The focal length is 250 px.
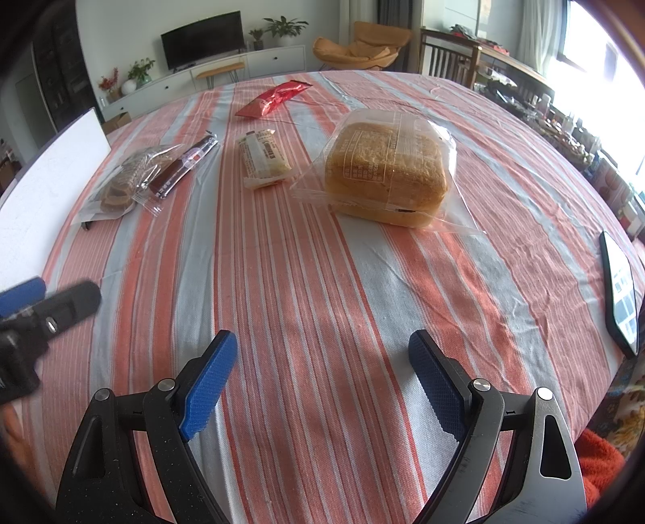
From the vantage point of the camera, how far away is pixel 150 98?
1.725m

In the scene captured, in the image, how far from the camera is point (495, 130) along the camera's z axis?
28.1cm

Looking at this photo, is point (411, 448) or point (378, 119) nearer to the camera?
point (411, 448)

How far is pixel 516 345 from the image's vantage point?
10.7 centimetres

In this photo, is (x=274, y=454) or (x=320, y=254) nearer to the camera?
(x=274, y=454)

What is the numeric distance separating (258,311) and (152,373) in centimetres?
7.3

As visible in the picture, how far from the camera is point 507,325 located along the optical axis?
0.114 meters

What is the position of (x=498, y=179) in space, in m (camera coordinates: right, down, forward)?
(0.186, -0.090, 0.198)

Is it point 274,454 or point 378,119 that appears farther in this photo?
point 378,119

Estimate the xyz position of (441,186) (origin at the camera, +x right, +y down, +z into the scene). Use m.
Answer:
(0.067, -0.044, 0.120)

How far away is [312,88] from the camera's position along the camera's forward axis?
0.349m

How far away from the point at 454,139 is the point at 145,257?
0.340 metres

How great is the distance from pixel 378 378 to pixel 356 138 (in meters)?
0.135

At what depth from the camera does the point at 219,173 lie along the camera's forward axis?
0.204 metres

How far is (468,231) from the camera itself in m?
0.156

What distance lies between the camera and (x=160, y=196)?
0.180 meters

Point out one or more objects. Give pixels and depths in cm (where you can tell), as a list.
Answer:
- phone (621,294)
- pale long pack (262,157): 18.5 cm
- bagged bread loaf (387,171): 12.4 cm
- white board (48,177)
- red packet (274,99): 27.6 cm
- dark bar (184,167): 19.5 cm

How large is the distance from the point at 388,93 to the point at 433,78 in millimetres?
317
